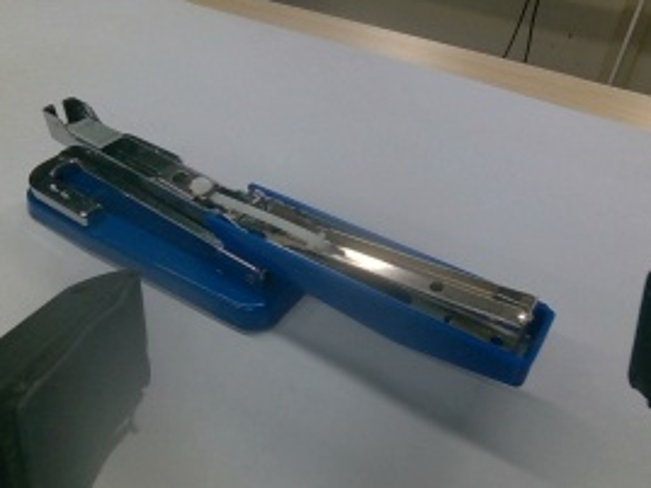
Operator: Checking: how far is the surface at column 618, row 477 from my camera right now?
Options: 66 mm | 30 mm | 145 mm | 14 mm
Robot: 145 mm
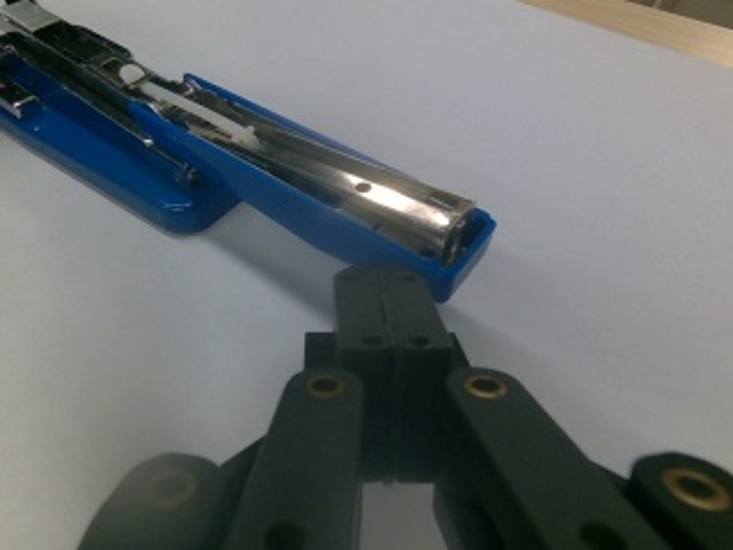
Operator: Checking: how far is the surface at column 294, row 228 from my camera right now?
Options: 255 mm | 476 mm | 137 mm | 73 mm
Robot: 137 mm
